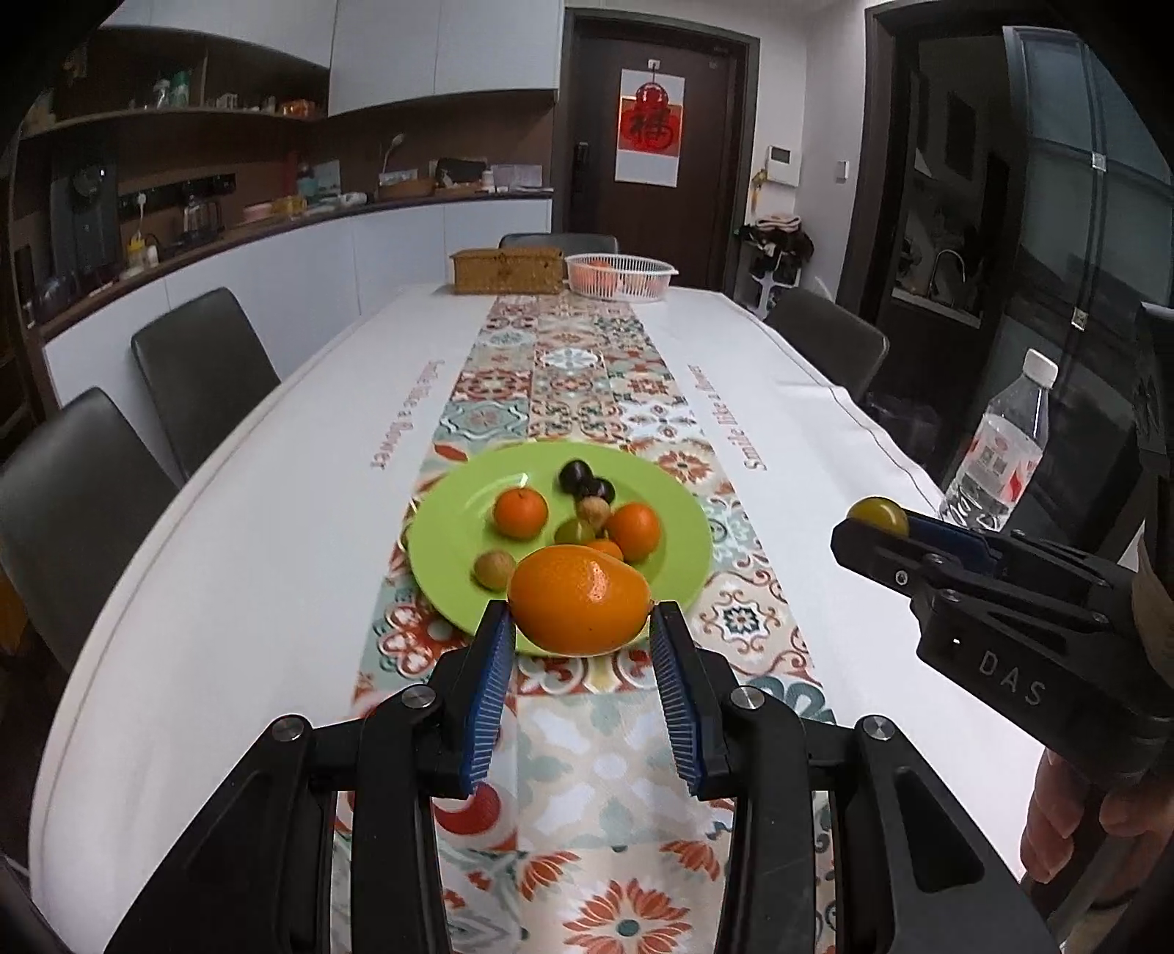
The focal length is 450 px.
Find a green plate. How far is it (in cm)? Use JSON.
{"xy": [450, 531], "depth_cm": 32.0}
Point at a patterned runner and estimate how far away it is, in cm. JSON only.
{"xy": [580, 842], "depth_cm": 17.2}
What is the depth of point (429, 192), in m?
1.591
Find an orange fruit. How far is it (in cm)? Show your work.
Location: (519, 508)
Edges: (515, 539), (525, 486)
Apparent span = √((525 − 515)² + (539 − 486)²) = 54 px
Real span ≈ 3.8 cm
Distance = focal length × real span ÷ apparent span = 450 × 3.8 ÷ 54 = 31.7 cm
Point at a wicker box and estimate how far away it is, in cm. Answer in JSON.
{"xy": [478, 269], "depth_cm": 91.6}
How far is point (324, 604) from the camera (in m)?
0.274
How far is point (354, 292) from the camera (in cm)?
162.3
